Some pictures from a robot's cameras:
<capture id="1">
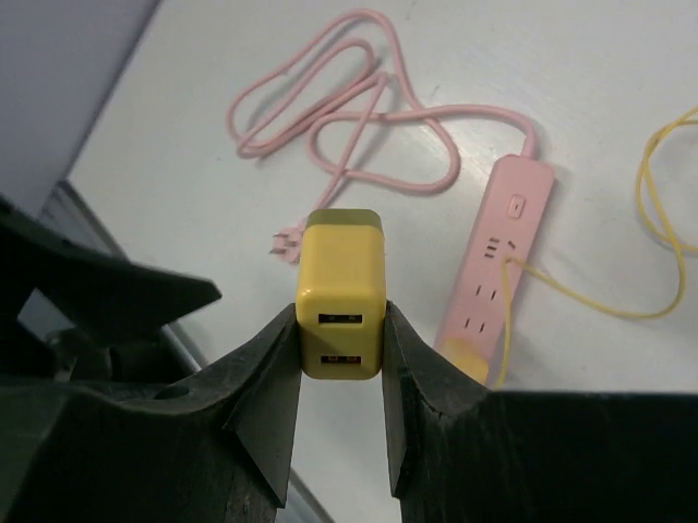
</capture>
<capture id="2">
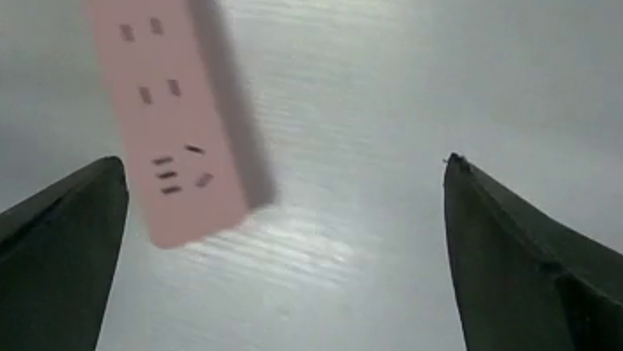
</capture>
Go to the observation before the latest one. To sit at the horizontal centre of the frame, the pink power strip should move left.
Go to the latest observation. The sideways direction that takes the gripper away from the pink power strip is right.
